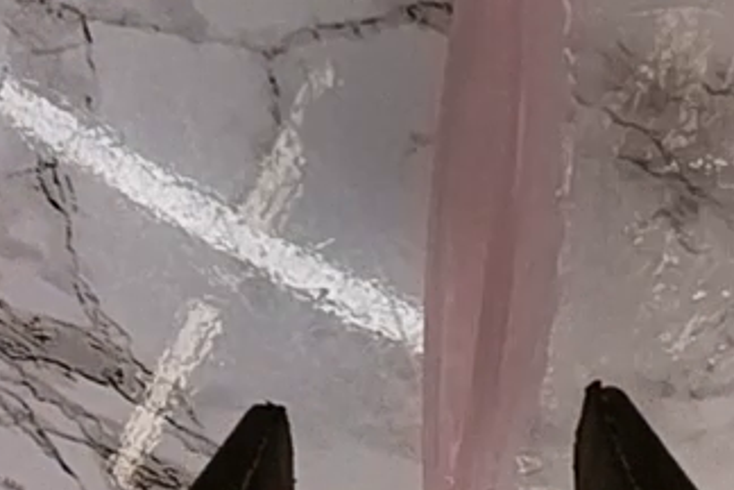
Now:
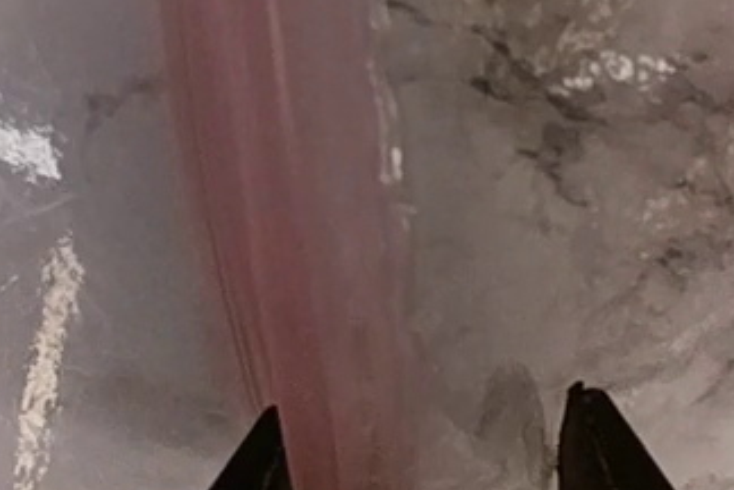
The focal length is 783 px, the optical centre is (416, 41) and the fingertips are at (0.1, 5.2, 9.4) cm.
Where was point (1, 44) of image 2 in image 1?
[364, 95]
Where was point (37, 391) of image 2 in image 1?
[313, 323]
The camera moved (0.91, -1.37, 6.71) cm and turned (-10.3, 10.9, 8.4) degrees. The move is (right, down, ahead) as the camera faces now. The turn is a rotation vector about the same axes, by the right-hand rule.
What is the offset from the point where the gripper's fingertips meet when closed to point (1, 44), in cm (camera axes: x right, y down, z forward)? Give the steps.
Match in image 1: (364, 95)
Lens distortion: too large to triangulate
Estimated depth ≈ 8.3 cm
Right of the camera ≈ -4.9 cm
Down from the camera ≈ 0.0 cm
Offset = (right, down, depth) - fingertips = (-4.9, 0.0, 8.3) - (0.1, 5.2, 9.4) = (-5.0, -5.2, -1.1) cm
Would closing now pinch that exact spot? no
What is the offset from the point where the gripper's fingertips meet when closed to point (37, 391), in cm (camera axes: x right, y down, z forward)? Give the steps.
Match in image 1: (313, 323)
Lens distortion: too large to triangulate
Estimated depth ≈ 9.6 cm
Right of the camera ≈ -5.5 cm
Down from the camera ≈ 5.0 cm
Offset = (right, down, depth) - fingertips = (-5.5, 5.0, 9.6) - (0.1, 5.2, 9.4) = (-5.6, -0.2, 0.2) cm
Would closing now pinch that exact spot? no
